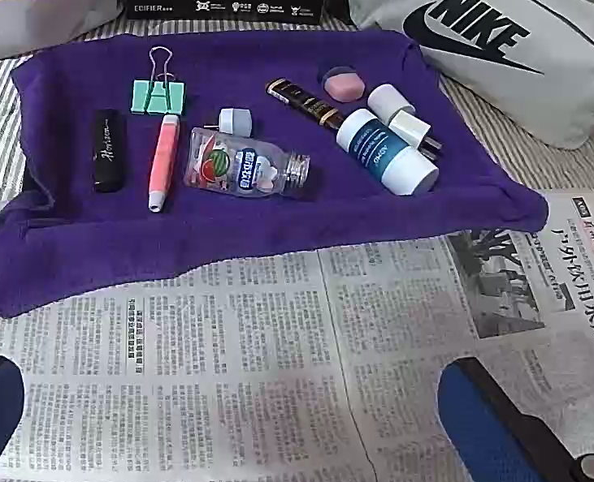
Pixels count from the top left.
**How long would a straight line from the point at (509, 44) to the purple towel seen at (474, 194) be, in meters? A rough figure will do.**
0.18

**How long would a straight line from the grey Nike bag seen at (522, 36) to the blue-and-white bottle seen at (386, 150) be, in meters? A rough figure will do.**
0.20

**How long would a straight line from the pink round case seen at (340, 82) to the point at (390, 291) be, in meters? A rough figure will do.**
0.19

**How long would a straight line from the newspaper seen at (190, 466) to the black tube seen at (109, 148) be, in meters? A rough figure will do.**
0.22

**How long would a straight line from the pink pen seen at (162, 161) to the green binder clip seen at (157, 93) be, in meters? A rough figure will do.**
0.08

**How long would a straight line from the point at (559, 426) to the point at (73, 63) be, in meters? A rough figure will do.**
0.45

